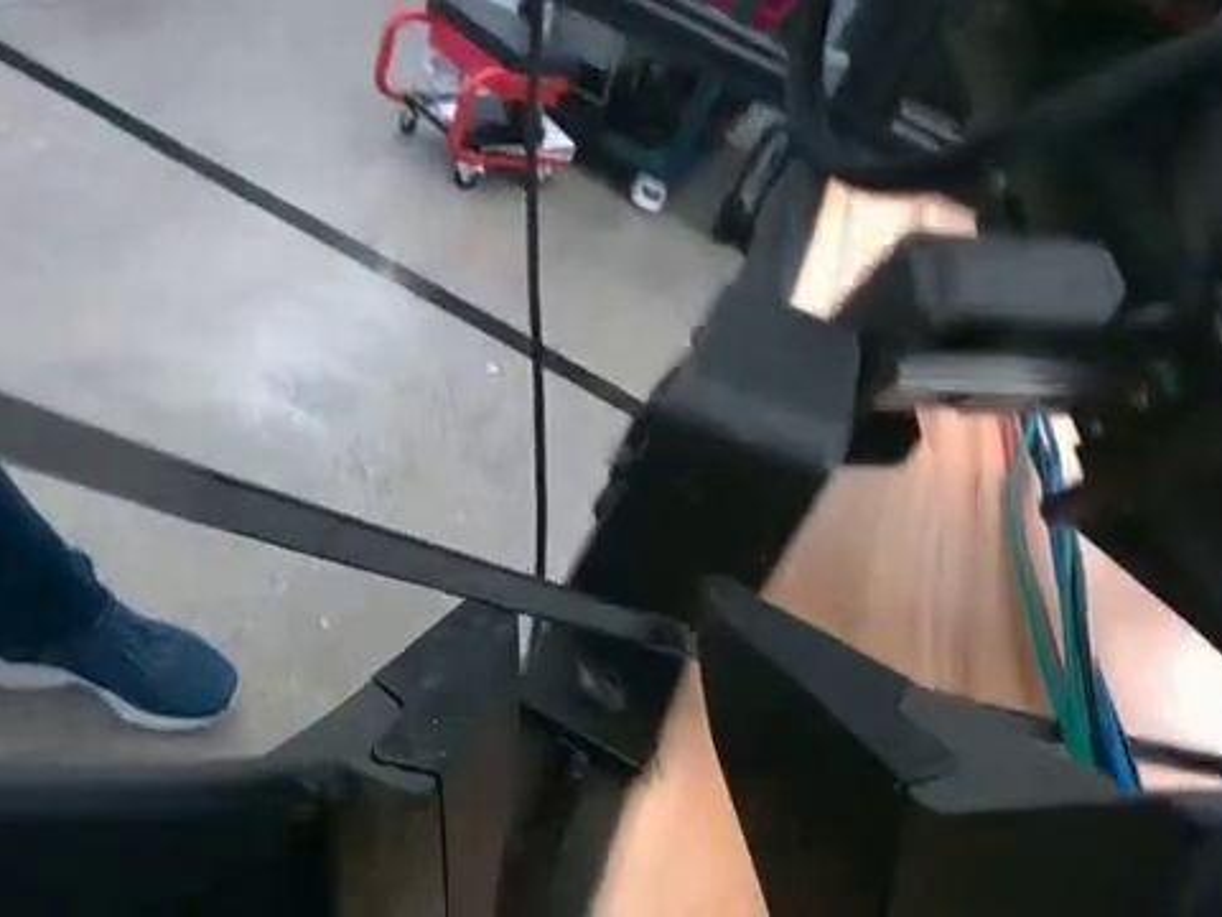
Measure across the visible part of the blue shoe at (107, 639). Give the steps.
True span ≈ 8.8 cm
Endpoints: (93, 692), (117, 604)
Span in the image = √((117 − 93)² + (692 − 604)²) = 91 px
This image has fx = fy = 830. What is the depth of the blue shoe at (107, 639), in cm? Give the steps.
Distance from the camera = focal length × true span ÷ span in the image = 830 × 8.8 ÷ 91 = 80.3 cm
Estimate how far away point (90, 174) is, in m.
1.477
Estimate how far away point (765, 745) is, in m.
0.083
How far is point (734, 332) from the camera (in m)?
0.126
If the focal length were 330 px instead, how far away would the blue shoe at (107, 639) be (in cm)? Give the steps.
Distance from the camera = focal length × true span ÷ span in the image = 330 × 8.8 ÷ 91 = 31.9 cm
